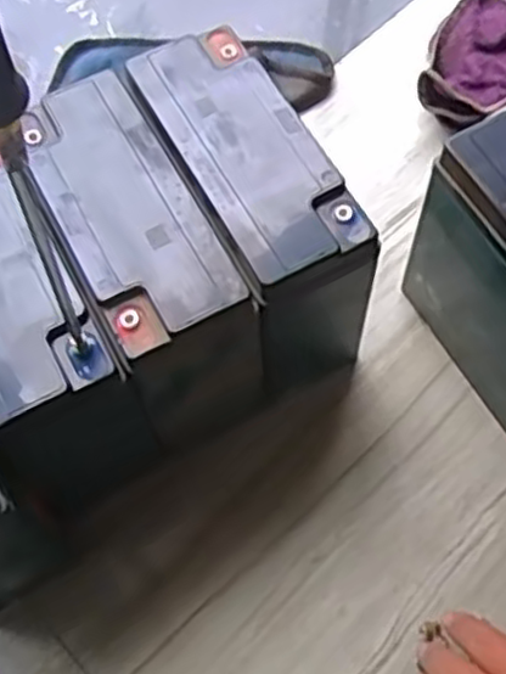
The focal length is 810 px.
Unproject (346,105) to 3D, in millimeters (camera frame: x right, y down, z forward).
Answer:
(78, -194, 668)

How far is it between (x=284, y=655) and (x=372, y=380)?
189 mm

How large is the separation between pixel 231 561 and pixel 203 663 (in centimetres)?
6.3

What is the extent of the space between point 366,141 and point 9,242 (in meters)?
0.34

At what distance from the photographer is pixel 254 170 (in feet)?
1.45

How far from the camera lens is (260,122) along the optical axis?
454 millimetres

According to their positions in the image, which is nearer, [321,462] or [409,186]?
[321,462]

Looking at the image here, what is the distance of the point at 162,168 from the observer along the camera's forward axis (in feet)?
1.44

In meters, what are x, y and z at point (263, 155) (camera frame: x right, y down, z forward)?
(0.006, -0.101, 0.447)

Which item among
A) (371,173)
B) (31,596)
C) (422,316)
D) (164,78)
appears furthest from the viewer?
(371,173)

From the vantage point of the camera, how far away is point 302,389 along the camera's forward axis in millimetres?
567

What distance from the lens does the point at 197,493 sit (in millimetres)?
548

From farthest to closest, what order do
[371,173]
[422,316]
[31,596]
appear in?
[371,173]
[422,316]
[31,596]

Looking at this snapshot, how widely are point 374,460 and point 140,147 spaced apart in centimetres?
25.6

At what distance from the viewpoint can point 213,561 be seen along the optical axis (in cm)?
52.6

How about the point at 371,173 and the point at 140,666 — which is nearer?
the point at 140,666

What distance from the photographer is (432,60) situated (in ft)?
2.22

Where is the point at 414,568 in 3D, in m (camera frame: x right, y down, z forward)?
(0.102, 0.146, 0.515)

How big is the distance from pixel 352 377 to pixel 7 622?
273 millimetres

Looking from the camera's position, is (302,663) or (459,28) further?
(459,28)

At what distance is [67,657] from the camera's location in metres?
0.50

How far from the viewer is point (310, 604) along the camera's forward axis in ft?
1.68

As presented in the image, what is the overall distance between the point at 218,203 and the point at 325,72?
29.3 centimetres
